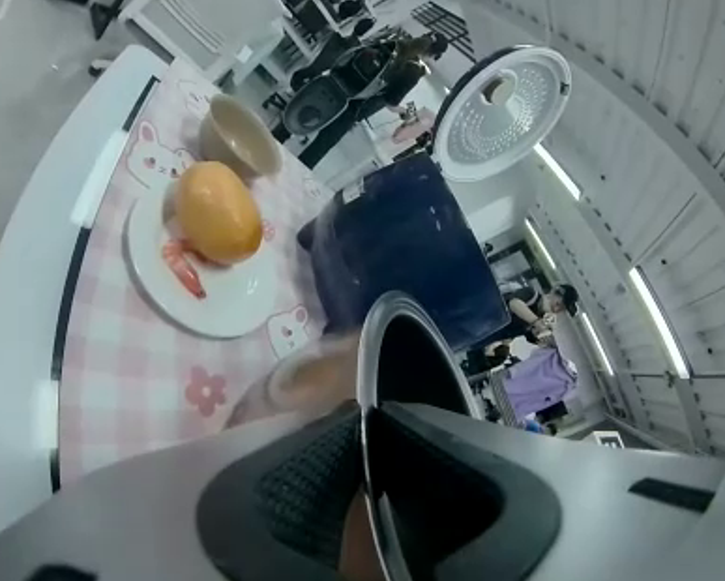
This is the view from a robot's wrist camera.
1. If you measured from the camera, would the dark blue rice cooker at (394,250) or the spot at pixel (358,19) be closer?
dark blue rice cooker at (394,250)
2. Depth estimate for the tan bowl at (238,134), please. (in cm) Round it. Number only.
32
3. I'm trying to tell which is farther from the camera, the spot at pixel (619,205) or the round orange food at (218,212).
spot at pixel (619,205)
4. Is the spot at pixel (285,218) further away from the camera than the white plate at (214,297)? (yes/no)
yes
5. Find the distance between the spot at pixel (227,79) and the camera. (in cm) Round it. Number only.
173
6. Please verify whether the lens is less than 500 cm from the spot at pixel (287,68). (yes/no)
yes
